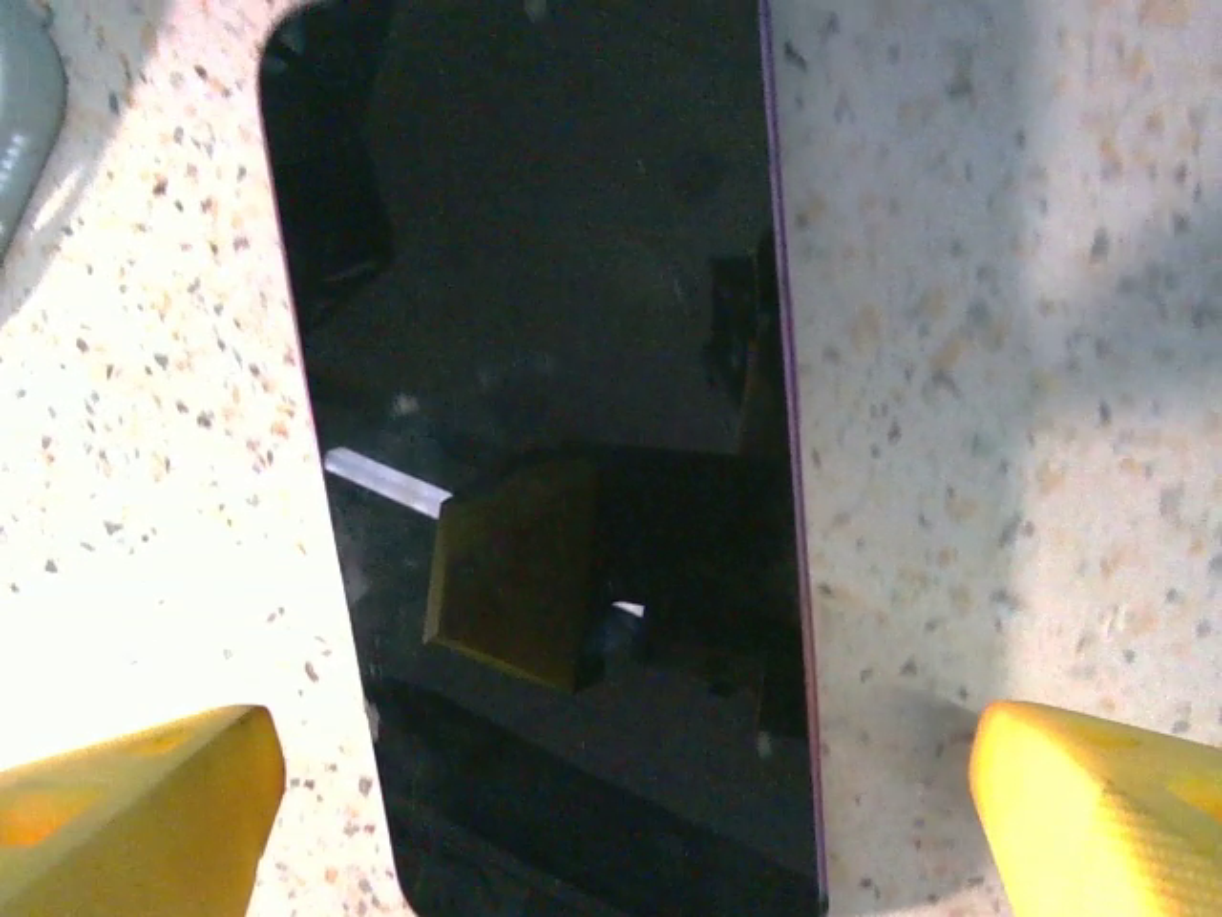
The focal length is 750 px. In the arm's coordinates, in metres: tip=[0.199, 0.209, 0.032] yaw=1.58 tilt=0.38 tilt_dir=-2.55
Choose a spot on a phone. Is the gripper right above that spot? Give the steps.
Phone: at (556, 383)
Spot straight below the gripper: (650, 684)
Error right in the picture: about -0.013 m
Error up in the picture: about 0.044 m
Picture right, in the arm's axes = (cos(yaw), sin(yaw)) = (cos(1.58), sin(1.58)) = (-0.009, 1.000)
Picture up, in the arm's axes = (-sin(yaw), cos(yaw)) = (-1.000, -0.009)
Move = error right * picture right + error up * picture up = -0.013 * (-0.009, 1.000) + 0.044 * (-1.000, -0.009) = (-0.044, -0.013) m
New position = tip + move = (0.199, 0.209) + (-0.044, -0.013) = (0.155, 0.196) m
Length of the move = sqrt((-0.044)^2 + (-0.013)^2) = 0.046 m
Lined up (within 0.02 m)? 0.046 >= 0.02, so no
